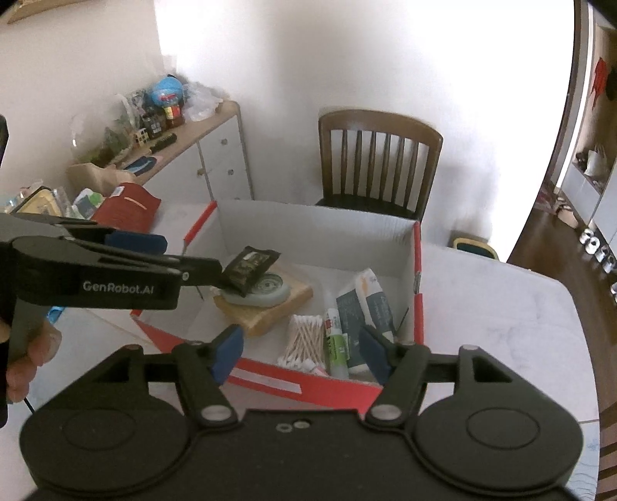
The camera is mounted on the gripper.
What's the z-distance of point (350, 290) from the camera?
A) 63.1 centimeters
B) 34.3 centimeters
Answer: B
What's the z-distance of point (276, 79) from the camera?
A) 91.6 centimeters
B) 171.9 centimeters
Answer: A
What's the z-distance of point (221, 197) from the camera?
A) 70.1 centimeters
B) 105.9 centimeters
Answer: B
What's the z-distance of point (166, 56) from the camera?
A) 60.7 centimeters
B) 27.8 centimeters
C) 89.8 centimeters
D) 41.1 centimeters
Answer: C
